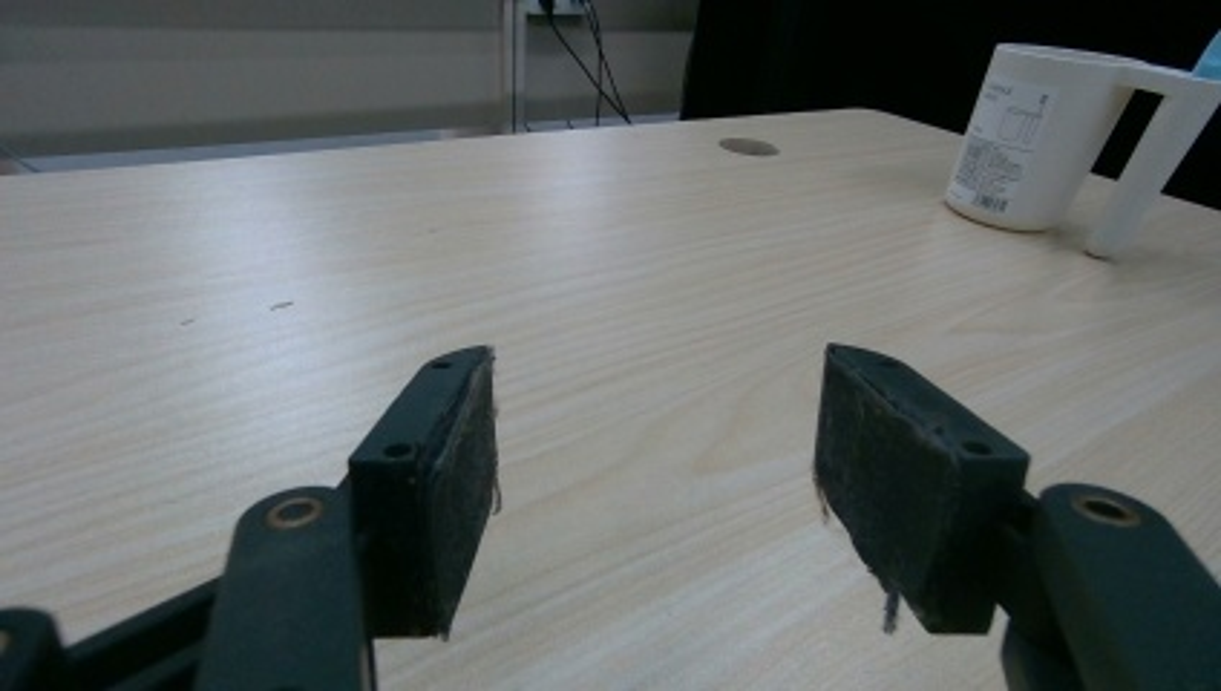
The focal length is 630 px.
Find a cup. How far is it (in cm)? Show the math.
Location: (1026, 136)
Edges: (1056, 226), (1113, 56)
Size in the image = √((1113 - 1056)² + (226 - 56)²) = 179 px
True size ≈ 9.9 cm
Distance from the camera = focal length × true size / size in the image = 630 × 9.9 / 179 = 34.8 cm
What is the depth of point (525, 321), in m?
0.25
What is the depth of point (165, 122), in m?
1.26
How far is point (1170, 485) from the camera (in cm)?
20.6
